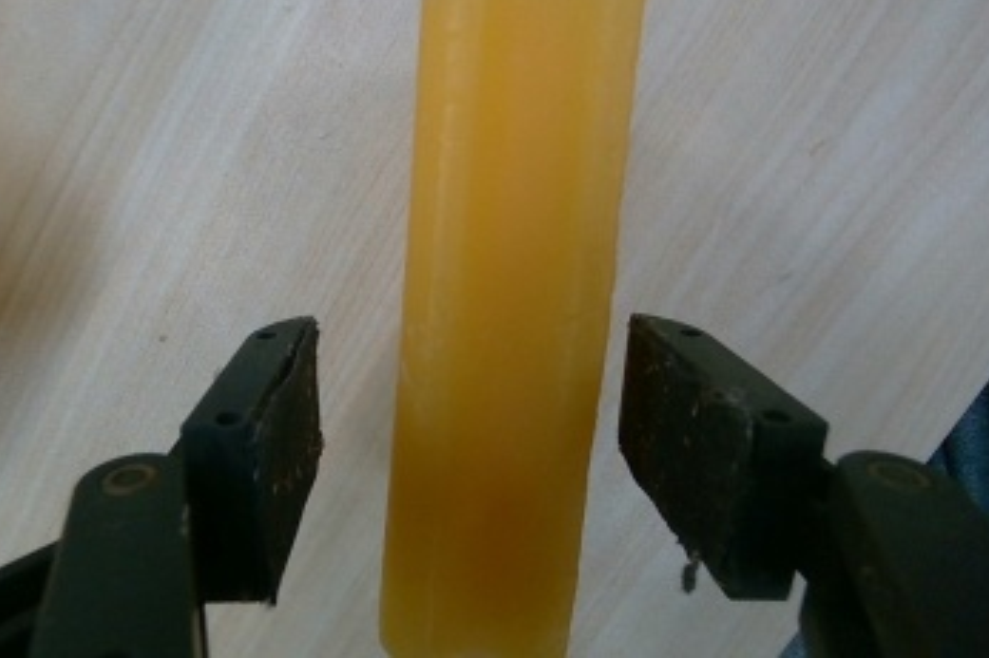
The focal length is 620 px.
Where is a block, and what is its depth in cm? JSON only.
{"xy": [514, 317], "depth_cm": 8.2}
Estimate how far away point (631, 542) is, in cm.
15.9
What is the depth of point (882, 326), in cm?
15.1
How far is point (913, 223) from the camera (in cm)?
14.8
